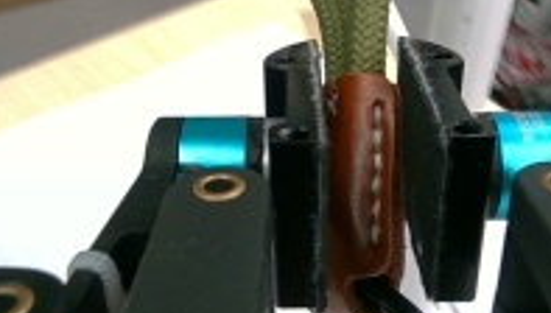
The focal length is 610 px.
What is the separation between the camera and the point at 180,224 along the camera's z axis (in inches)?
2.80

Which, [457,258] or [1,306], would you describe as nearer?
[1,306]

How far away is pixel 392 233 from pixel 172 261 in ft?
0.17

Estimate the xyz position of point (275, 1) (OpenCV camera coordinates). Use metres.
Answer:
(0.001, -0.134, 0.518)

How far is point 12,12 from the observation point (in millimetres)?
1729

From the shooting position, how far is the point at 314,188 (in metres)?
0.09

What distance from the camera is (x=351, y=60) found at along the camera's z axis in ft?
0.37

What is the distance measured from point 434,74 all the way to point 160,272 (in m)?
0.06

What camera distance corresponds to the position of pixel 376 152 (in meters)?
0.10

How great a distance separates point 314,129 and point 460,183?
22mm

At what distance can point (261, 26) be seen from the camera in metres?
0.47

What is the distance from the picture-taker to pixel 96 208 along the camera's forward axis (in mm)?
342

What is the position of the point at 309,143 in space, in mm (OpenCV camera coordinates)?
(5, -2, 85)

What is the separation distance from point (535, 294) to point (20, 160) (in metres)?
0.35

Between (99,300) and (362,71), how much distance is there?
6.4cm

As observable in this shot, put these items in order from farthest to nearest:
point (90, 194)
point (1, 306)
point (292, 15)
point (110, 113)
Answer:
1. point (292, 15)
2. point (110, 113)
3. point (90, 194)
4. point (1, 306)

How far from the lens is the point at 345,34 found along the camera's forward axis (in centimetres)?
11.7

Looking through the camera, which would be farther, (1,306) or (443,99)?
(443,99)

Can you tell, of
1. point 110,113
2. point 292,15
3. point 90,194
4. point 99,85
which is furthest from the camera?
point 292,15

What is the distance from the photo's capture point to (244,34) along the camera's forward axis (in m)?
0.47

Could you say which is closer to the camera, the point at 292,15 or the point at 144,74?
the point at 144,74

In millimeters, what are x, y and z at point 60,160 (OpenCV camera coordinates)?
(-128, 2, 371)
